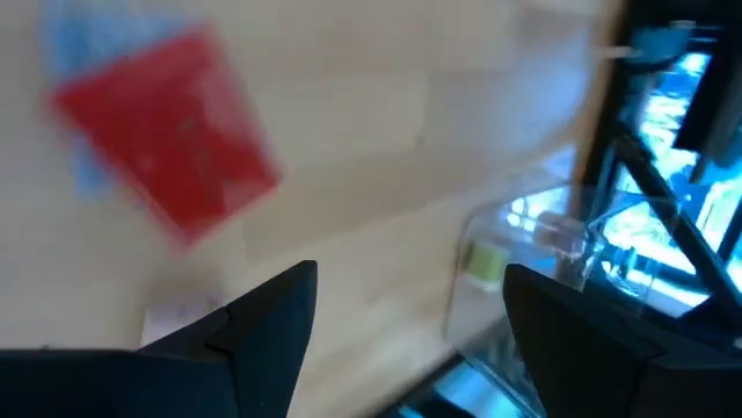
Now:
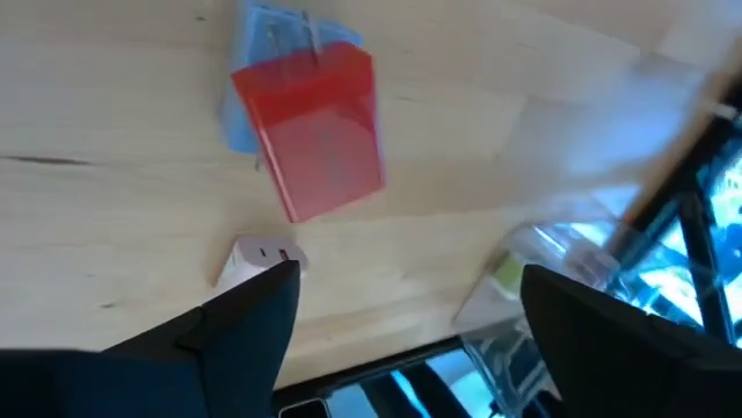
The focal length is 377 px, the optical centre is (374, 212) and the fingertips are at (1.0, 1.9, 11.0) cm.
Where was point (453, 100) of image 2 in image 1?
[347, 91]
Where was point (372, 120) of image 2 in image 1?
[228, 95]
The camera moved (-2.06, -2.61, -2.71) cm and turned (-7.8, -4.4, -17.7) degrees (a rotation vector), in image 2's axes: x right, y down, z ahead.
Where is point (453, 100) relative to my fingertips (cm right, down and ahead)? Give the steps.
Same point in image 1: (347, 91)
Lens distortion: small
Without the rotation = (347, 91) rotated by (7.8, 4.4, 17.7) degrees = (423, 34)
Parallax in y = 34 - 100 = -66 px
Pixels from centre = 34 - 212 = -178 px
Depth = (focal length · move down - pixels from centre · move ahead) / parallax = (377 · (-2.61) - (-178) · (-2.71)) / (-66) = (-983.97 - 482.38) / (-66) = -1466.35 / (-66) = 22.2 cm
Right of the camera = (x - centre x) · depth / focal length = (453 - 374) · 22.2 / 377 = 4.7 cm
Down from the camera = (y - centre y) · depth / focal length = (100 - 212) · 22.2 / 377 = -6.6 cm
Offset = (right, down, depth) - fingertips = (4.7, -6.6, 22.2) - (1.0, 1.9, 11.0) = (3.7, -8.5, 11.2) cm
Between the fingers? no
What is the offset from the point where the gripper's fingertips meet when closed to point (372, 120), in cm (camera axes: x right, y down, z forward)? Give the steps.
Same point in image 1: (228, 95)
Lens distortion: small
Without the rotation = (228, 95) rotated by (7.8, 4.4, 17.7) degrees = (304, 3)
Parallax in y = 3 - 120 = -117 px
Pixels from centre = 3 - 212 = -209 px
Depth = (focal length · move down - pixels from centre · move ahead) / parallax = (377 · (-2.61) - (-209) · (-2.71)) / (-117) = (-983.97 - 566.39) / (-117) = -1550.36 / (-117) = 13.3 cm
Right of the camera = (x - centre x) · depth / focal length = (372 - 374) · 13.3 / 377 = -0.1 cm
Down from the camera = (y - centre y) · depth / focal length = (120 - 212) · 13.3 / 377 = -3.2 cm
Offset = (right, down, depth) - fingertips = (-0.1, -3.2, 13.3) - (1.0, 1.9, 11.0) = (-1.1, -5.1, 2.3) cm
Between the fingers? no
